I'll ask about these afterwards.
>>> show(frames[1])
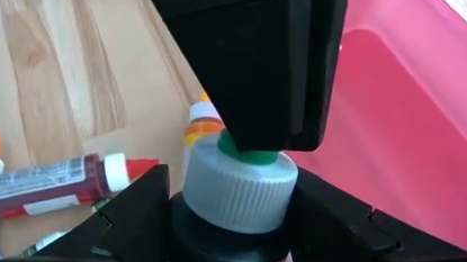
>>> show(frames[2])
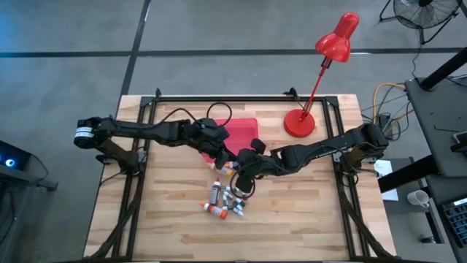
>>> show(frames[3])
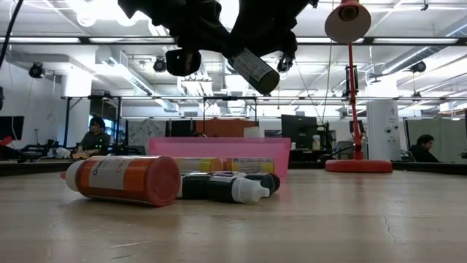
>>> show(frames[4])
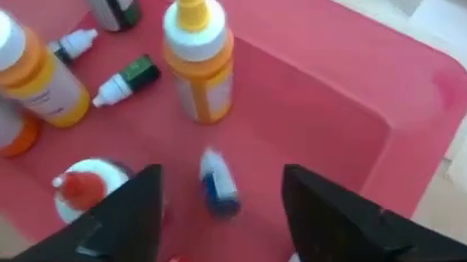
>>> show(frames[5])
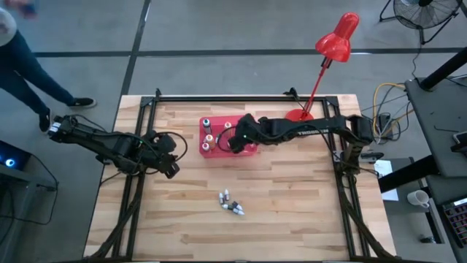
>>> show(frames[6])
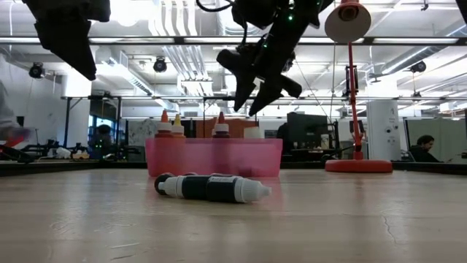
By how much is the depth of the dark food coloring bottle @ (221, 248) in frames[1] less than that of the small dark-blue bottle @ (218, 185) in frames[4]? 0.134 m
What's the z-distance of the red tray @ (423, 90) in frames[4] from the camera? about 0.207 m
